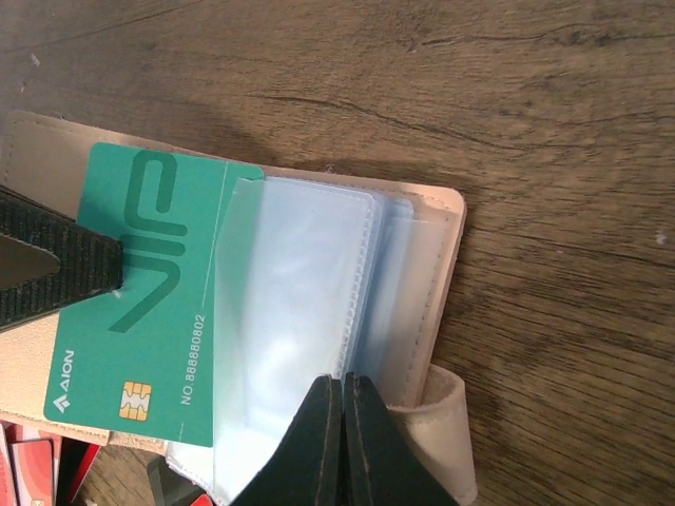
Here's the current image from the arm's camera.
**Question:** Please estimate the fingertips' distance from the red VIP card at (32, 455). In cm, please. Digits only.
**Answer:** 16.1

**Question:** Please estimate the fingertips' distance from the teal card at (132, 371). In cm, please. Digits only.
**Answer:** 6.6

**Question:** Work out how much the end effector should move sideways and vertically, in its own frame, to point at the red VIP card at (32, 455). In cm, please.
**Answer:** left 13.1; down 8.1

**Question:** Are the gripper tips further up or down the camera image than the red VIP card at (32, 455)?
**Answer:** up

